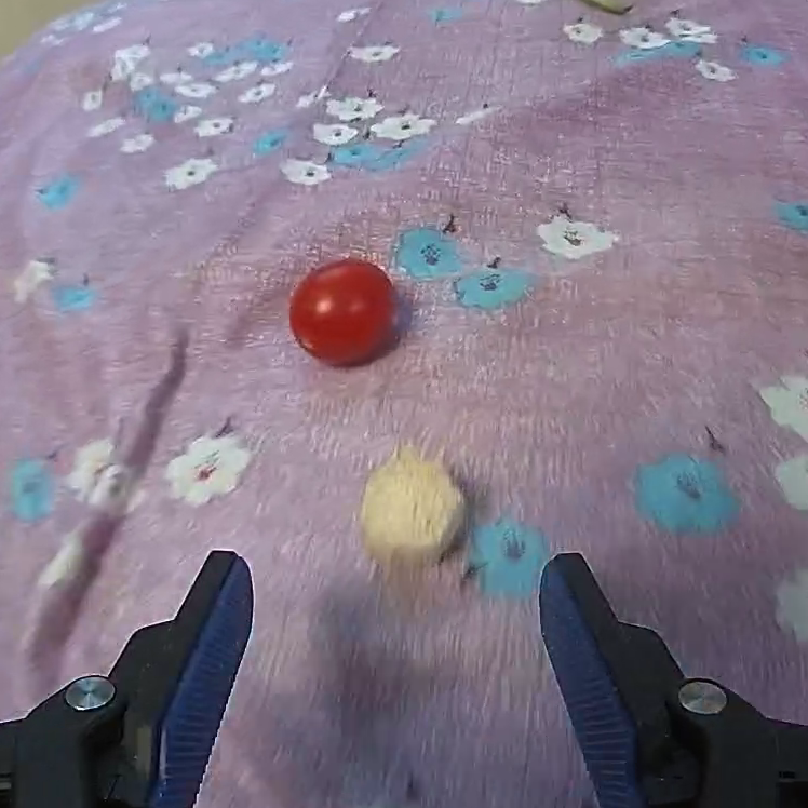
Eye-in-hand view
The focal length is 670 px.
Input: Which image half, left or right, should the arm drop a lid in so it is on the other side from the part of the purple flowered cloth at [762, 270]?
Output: left
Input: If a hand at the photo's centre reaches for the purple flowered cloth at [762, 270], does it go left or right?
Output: right
